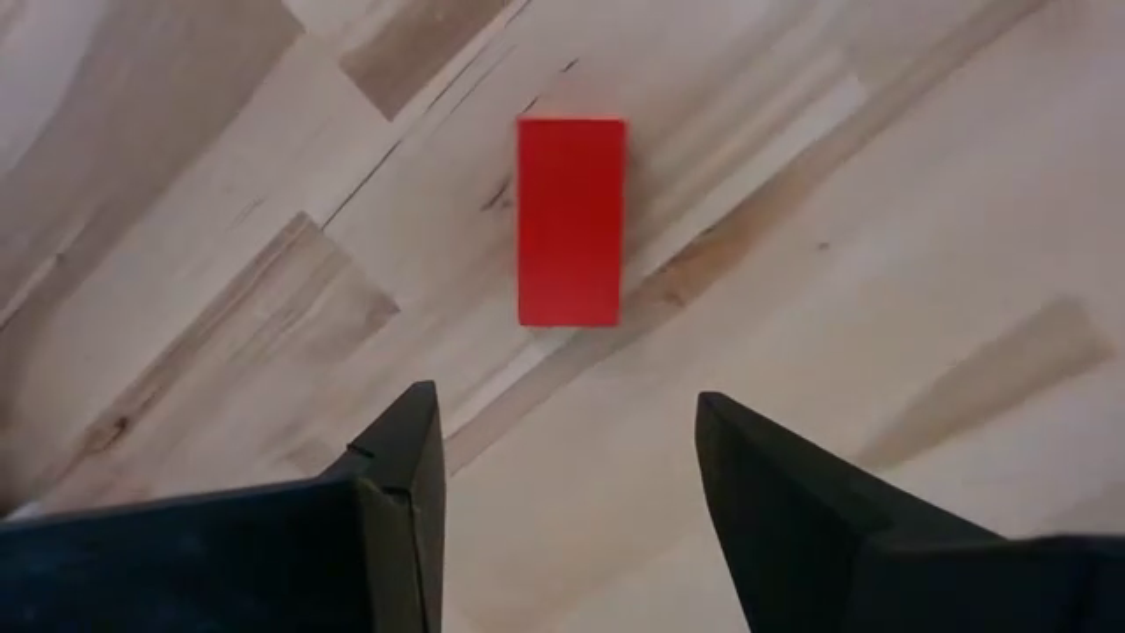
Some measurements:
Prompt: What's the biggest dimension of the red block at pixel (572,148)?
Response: 2.4 inches

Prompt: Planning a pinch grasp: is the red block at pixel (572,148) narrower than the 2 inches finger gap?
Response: yes

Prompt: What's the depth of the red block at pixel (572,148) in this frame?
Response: 6.4 inches

